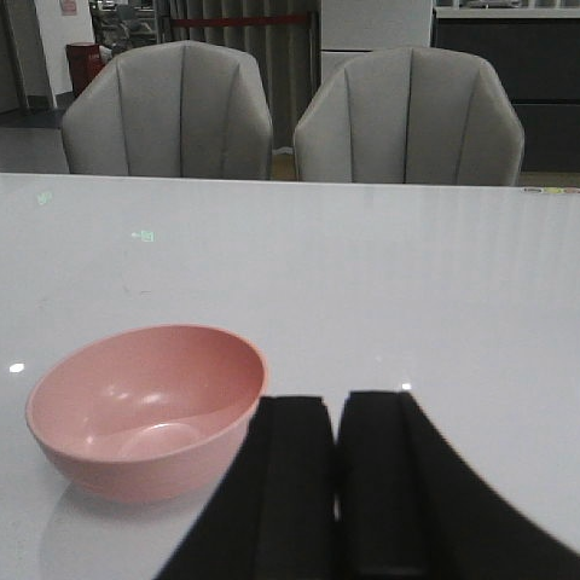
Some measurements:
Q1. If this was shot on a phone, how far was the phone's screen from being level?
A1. 63 deg

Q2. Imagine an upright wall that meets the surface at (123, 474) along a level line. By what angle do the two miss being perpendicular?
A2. 77 deg

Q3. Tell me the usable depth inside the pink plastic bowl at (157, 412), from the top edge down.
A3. 5.0cm

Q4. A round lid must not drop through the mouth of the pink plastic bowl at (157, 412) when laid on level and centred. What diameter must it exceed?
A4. 12.6cm

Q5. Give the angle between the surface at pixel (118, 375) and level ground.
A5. 45 deg

